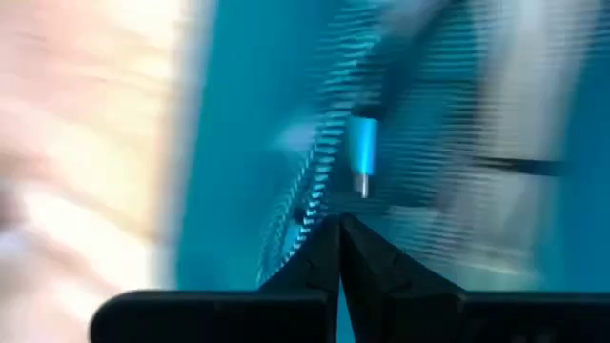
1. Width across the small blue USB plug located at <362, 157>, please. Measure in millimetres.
10 mm
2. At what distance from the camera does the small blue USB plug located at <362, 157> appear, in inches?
5.0 in
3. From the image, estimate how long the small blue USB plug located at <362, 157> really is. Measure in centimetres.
3.3 cm
